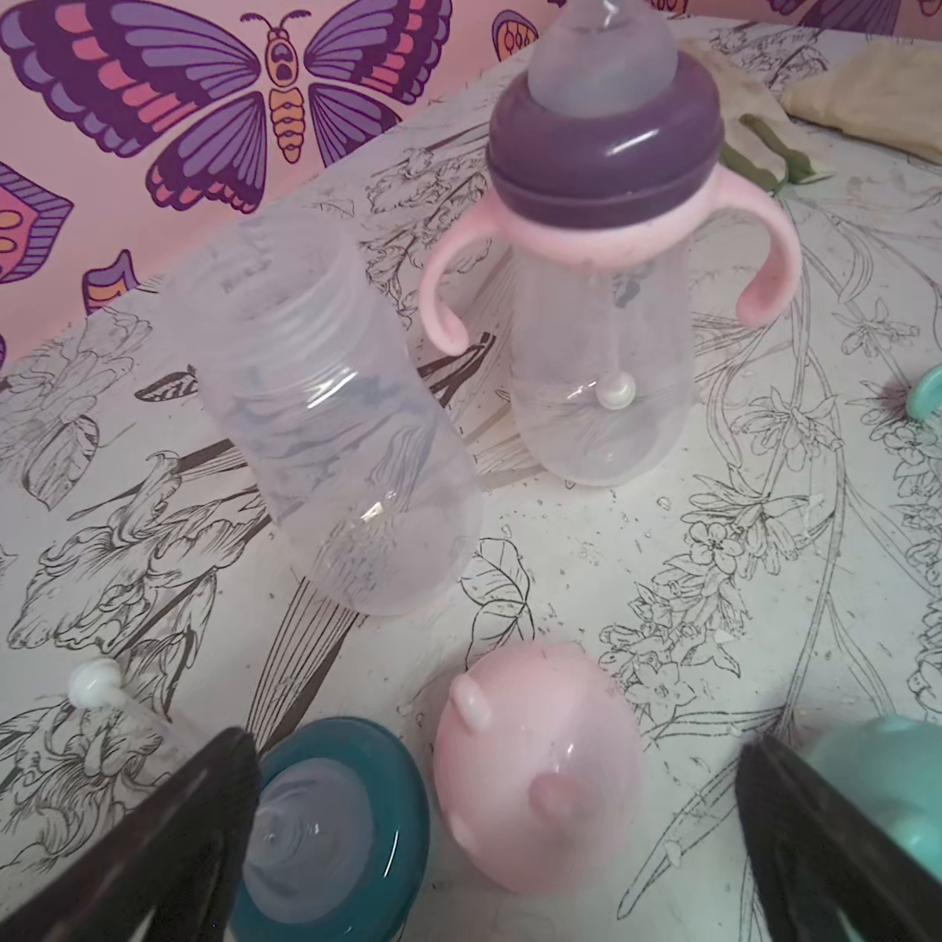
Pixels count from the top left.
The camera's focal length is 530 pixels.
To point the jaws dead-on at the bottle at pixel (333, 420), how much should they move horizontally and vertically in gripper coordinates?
It's 4.3 cm to the left and 3.5 cm up in the gripper's frame.
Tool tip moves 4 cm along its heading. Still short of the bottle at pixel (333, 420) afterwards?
yes
